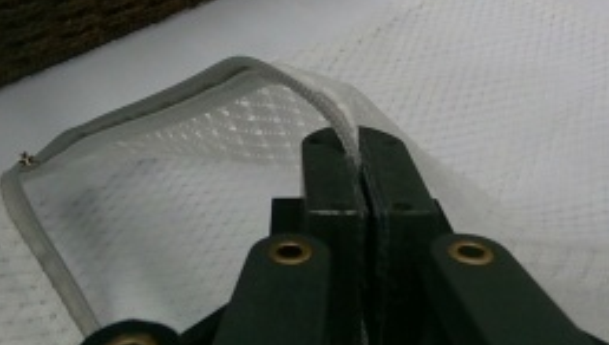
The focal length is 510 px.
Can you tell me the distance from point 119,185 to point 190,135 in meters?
0.038

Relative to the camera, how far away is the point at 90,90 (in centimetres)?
27.4

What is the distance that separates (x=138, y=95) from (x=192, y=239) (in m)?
0.103

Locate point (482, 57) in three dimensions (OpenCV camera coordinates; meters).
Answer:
(0.101, -0.065, 0.287)

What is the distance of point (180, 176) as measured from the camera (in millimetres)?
230

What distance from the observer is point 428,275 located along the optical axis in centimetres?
7.1

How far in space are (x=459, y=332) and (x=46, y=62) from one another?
0.939ft

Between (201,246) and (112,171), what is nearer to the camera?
(201,246)

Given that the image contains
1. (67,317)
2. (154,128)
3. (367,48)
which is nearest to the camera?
(67,317)

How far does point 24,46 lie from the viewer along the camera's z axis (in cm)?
26.9

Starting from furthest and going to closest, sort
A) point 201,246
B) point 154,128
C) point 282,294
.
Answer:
point 154,128
point 201,246
point 282,294

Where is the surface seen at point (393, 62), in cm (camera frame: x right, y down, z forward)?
(5.0, -6.2, 28.6)

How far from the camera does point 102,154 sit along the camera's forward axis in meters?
0.237

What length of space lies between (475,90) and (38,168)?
21.8cm

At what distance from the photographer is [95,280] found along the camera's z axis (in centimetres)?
19.8

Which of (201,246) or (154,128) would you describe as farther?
(154,128)

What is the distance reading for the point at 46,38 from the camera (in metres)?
0.274

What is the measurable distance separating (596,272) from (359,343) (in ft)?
0.503

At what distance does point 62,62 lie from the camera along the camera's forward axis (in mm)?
291

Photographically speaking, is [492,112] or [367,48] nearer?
[492,112]

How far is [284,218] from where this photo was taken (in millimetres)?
89

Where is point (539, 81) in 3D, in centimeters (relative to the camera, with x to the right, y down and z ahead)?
(12.6, -4.9, 27.3)

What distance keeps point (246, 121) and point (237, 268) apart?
64 millimetres
